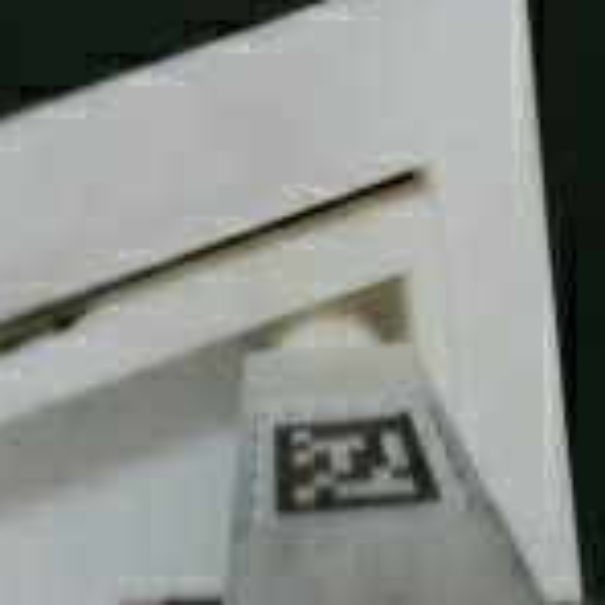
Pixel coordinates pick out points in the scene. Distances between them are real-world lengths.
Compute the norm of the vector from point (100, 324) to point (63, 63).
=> approximately 4.4 cm
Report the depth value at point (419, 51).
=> approximately 11.8 cm
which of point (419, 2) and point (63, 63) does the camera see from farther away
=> point (63, 63)
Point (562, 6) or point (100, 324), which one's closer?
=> point (100, 324)
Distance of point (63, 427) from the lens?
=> approximately 15.2 cm
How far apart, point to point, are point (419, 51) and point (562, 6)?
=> approximately 4.6 cm
